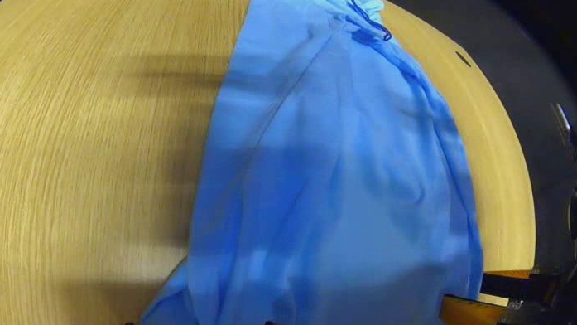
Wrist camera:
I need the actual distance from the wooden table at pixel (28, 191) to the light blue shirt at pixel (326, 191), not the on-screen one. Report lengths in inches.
8.1 inches
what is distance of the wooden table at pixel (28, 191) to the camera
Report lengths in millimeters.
108 millimeters
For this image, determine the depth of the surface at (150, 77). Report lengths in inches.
6.9 inches
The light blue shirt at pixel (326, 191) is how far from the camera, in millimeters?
186 millimeters
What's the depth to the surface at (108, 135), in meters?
0.145 meters
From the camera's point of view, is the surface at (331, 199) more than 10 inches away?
no
